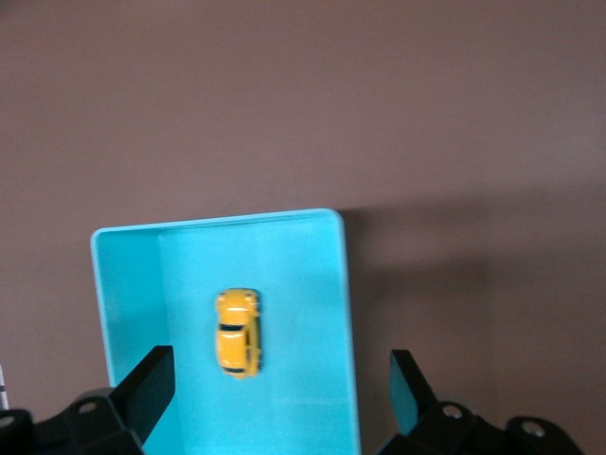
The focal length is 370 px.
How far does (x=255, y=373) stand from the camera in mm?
425

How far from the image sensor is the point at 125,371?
0.390 metres

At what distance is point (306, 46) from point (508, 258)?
32.1 cm

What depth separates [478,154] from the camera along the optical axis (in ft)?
1.276

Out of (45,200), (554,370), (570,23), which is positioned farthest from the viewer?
(45,200)

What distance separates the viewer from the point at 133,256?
415 mm

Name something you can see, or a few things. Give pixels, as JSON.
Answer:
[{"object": "bin", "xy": [337, 284]}]

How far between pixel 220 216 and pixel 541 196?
354 millimetres

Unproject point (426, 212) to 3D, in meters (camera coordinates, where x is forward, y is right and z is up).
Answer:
(0.402, 0.132, 0.021)

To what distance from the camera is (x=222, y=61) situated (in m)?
0.423

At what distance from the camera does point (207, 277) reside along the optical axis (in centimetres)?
44.8

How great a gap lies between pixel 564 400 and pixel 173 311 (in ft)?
1.505

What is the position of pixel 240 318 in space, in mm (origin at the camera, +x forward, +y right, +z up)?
(414, -73, -98)

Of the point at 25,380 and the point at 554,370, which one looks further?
the point at 25,380

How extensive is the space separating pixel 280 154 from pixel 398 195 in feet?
0.461

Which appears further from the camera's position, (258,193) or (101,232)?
(258,193)

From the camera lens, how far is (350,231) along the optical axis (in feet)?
1.363

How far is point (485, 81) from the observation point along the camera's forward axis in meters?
0.382
